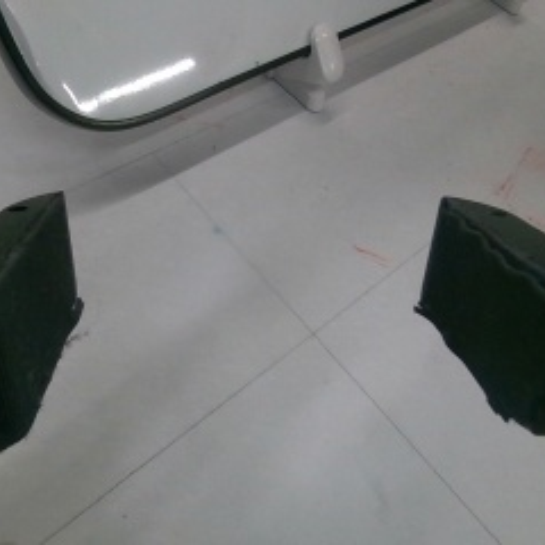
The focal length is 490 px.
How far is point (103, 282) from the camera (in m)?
0.161
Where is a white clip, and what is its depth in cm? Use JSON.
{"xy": [305, 78], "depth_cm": 20.5}
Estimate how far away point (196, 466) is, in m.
0.136
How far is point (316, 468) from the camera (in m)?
0.141
